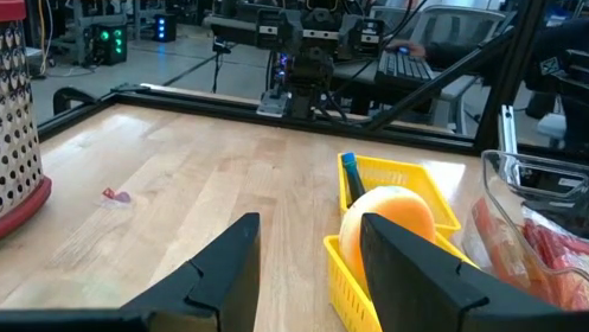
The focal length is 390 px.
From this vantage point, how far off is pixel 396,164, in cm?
49.8cm.
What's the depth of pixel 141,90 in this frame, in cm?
77.2cm.
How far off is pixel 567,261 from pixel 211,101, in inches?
24.9in.
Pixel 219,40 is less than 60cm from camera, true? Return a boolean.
False
